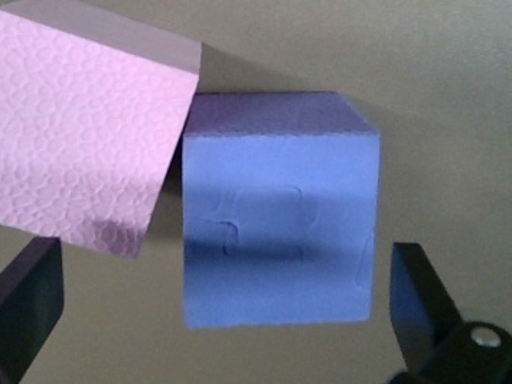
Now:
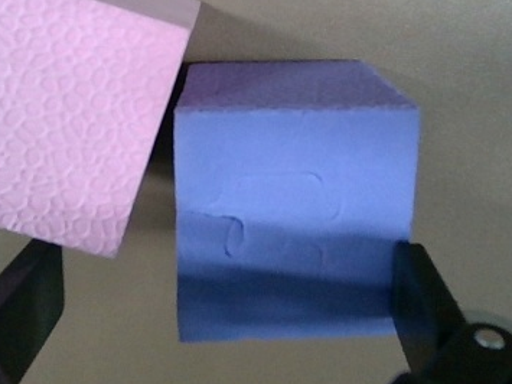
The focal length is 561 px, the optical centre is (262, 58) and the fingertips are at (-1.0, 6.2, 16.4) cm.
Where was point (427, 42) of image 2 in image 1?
[393, 76]
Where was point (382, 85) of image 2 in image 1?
[352, 115]
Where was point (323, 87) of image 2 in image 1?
[303, 116]
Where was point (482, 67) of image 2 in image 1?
[440, 97]
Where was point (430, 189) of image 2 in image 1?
[398, 201]
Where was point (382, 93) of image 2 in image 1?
[351, 121]
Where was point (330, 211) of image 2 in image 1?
[308, 217]
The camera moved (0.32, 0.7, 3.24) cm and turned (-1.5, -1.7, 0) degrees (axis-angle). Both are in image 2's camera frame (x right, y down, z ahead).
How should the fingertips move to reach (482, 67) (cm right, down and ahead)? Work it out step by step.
Match in image 1: (440, 97)
Lens distortion: small
Corrected for the turn = (440, 97) rotated by (1.5, 1.7, 0) degrees = (458, 83)
Parallax in x = 458 - 482 = -24 px
Pixels from centre = 458 - 262 = 196 px
Depth = (focal length · move right - pixels from centre · move ahead) / parallax = (561 · 0.32 - 196 · 3.24) / (-24) = (179.52 - 635.04) / (-24) = -455.52 / (-24) = 19.0 cm
Right of the camera = (x - centre x) · depth / focal length = (482 - 262) · 19.0 / 561 = 7.5 cm
Down from the camera = (y - centre y) · depth / focal length = (67 - 58) · 19.0 / 561 = 0.3 cm
From the fingertips = (right, down, depth) - fingertips = (7.5, 0.3, 19.0) - (-1.0, 6.2, 16.4) = (8.5, -5.9, 2.6) cm
Would closing now pinch that exact spot? no
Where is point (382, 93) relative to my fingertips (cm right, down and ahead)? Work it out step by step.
Match in image 1: (351, 121)
Lens distortion: small, but the parallax is too slight for a reliable depth
Depth by eye ≈ 15.0 cm
Right of the camera = (x - centre x) · depth / focal length = (382 - 262) · 15.0 / 561 = 3.2 cm
Down from the camera = (y - centre y) · depth / focal length = (93 - 58) · 15.0 / 561 = 0.9 cm
From the fingertips = (right, down, depth) - fingertips = (3.2, 0.9, 15.0) - (-1.0, 6.2, 16.4) = (4.2, -5.3, -1.4) cm
Would closing now pinch that exact spot? no
